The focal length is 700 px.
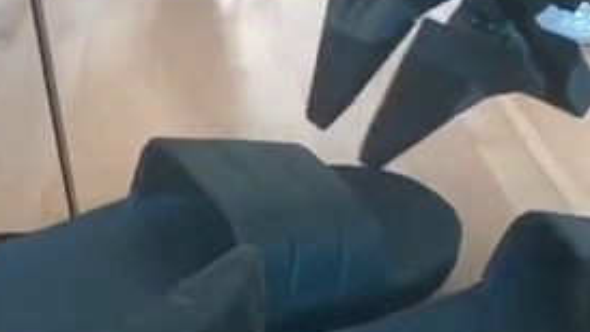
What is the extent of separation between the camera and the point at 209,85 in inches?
18.16

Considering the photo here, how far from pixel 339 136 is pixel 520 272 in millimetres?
174

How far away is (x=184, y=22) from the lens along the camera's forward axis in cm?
54.6

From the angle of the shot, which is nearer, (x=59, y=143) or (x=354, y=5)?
(x=354, y=5)

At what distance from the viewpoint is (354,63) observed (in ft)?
0.82

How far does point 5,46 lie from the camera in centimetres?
49.6

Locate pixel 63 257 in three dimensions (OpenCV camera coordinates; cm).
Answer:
(-8.6, 3.4, 27.0)

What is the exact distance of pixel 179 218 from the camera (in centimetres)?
28.3

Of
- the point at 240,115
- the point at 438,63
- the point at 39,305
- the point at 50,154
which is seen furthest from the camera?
the point at 240,115

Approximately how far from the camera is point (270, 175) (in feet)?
0.92

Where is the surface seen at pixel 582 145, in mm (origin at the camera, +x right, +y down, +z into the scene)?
(177, -13, 419)

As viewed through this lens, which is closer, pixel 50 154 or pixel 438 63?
pixel 438 63

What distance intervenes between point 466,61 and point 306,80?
204 mm

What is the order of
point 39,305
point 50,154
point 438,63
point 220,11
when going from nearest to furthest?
point 39,305 → point 438,63 → point 50,154 → point 220,11

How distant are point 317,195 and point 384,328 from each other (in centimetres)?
5.8

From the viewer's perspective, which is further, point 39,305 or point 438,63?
point 438,63

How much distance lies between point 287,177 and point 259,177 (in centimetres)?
1.2

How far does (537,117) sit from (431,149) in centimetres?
9.0

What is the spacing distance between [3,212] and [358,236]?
6.92 inches

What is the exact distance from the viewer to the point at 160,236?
0.28m

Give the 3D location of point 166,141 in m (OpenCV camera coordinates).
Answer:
(-0.051, -0.010, 0.288)

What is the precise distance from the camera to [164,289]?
0.853 ft

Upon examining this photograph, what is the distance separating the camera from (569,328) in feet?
0.79
